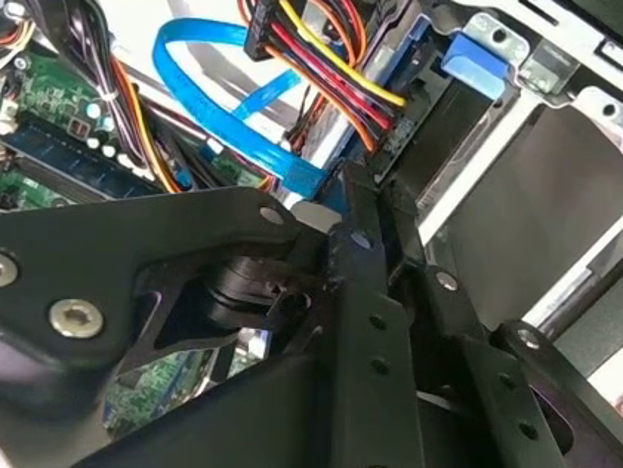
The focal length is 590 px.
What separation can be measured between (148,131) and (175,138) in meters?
0.013

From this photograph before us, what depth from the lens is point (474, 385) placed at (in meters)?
0.093

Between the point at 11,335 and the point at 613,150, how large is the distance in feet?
0.652

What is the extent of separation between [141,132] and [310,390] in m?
0.206

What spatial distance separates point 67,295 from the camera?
7.6 cm

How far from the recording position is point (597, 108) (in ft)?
0.498

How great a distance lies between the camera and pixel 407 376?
8.5 cm

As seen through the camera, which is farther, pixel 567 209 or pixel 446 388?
pixel 567 209

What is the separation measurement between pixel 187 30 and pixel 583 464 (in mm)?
161

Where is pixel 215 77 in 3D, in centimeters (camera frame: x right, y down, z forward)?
(-5.3, -8.6, 32.4)

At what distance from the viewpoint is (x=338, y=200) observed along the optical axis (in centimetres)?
14.7

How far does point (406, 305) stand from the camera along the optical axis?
13.0cm

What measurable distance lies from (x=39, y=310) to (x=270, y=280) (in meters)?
0.049

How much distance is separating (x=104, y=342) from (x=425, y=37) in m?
0.122

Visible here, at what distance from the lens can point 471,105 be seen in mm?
161

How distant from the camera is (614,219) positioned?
0.529ft

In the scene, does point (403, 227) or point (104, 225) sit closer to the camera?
point (104, 225)

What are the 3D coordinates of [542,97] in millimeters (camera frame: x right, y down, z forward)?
(61, -36, 153)

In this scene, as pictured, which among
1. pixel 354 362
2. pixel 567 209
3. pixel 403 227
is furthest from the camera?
pixel 567 209

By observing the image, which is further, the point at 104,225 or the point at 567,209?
the point at 567,209

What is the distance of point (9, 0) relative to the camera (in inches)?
10.43

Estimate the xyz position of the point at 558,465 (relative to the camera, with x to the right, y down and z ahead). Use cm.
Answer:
(3.5, 3.3, 8.1)

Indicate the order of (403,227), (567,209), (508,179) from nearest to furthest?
(403,227), (567,209), (508,179)
